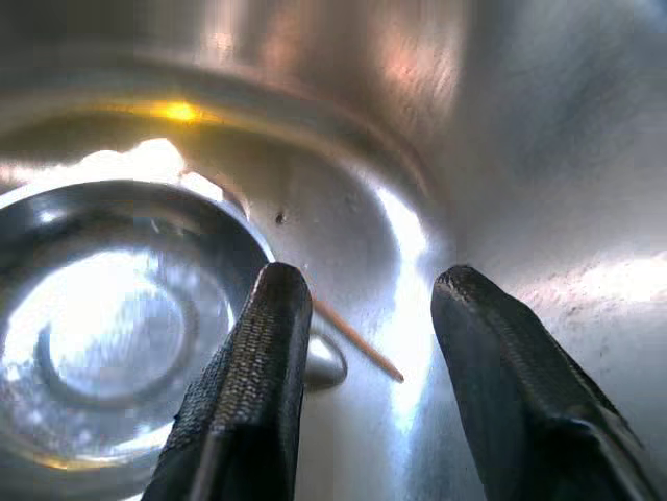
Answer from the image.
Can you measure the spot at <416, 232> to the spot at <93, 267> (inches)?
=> Around 8.0 inches, point to point.
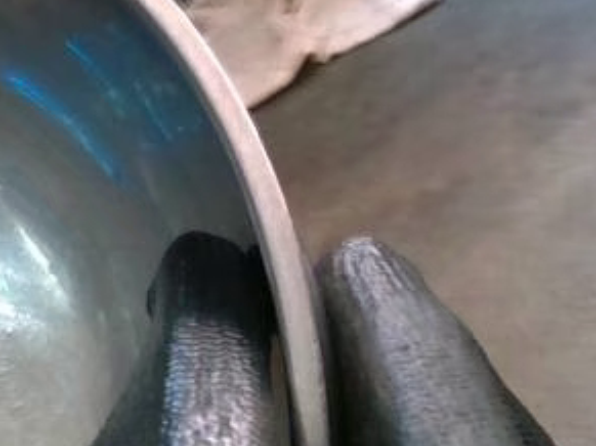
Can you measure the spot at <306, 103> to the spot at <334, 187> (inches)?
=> Around 2.9 inches, point to point.
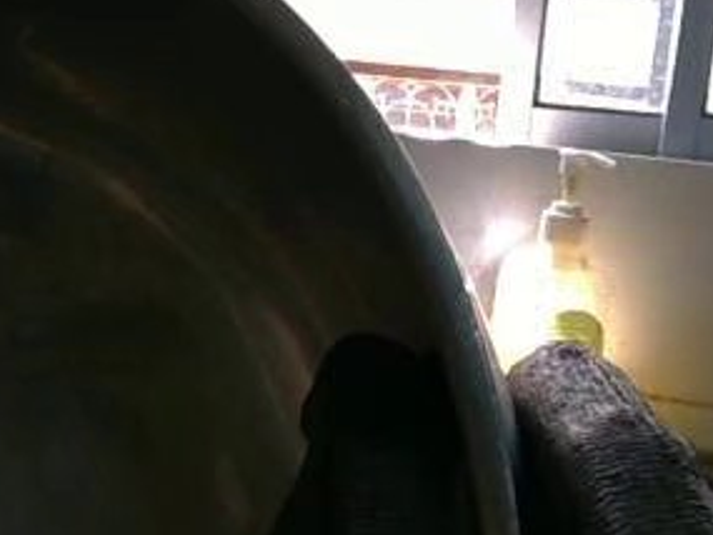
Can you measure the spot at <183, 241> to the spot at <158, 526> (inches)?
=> Around 1.4 inches, point to point.
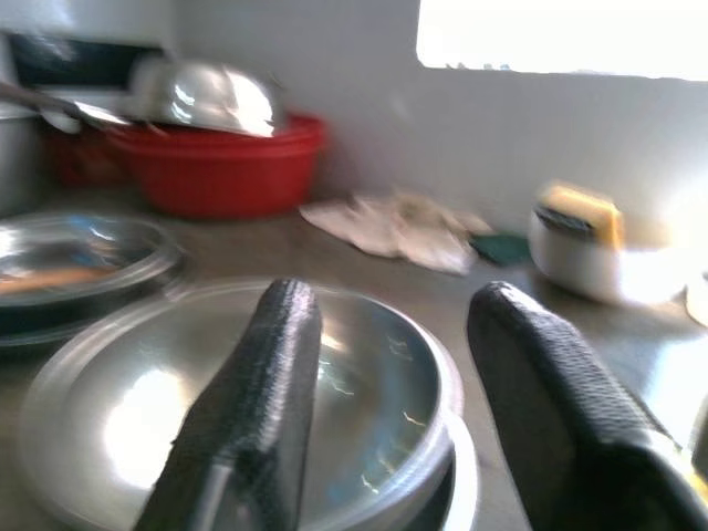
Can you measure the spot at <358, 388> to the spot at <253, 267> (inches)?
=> Around 9.2 inches, point to point.
